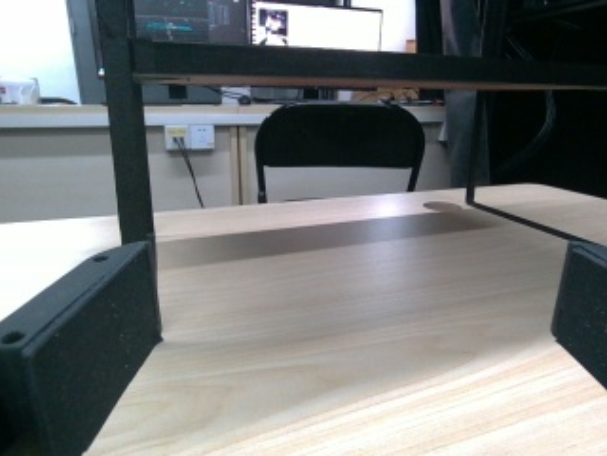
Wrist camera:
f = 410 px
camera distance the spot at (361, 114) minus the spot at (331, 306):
73.4 cm
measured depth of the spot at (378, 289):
32.0 cm
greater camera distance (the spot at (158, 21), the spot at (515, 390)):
The spot at (158, 21)
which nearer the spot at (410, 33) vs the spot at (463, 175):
The spot at (463, 175)
